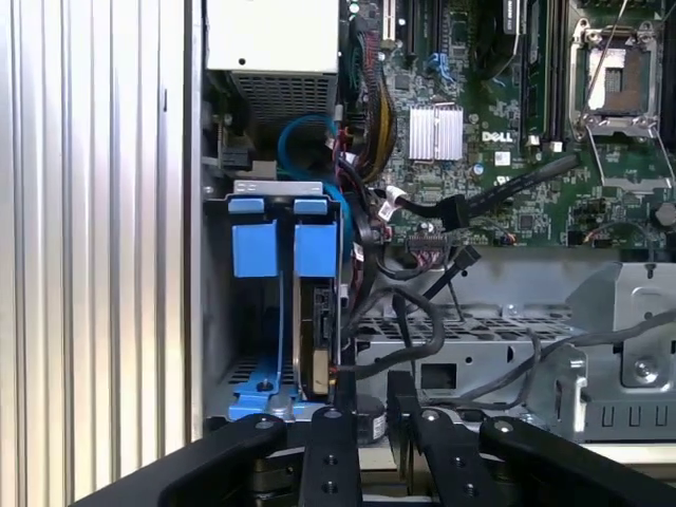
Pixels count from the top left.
The actual distance between the point at 254,435 and the disk at 318,340 is close to 11.5 centimetres.
The distance between the lens and the disk at 318,340 is 21.7 centimetres.
In this photo, of the point at 254,435 and the free connector at 455,211, the more distant one is the free connector at 455,211.
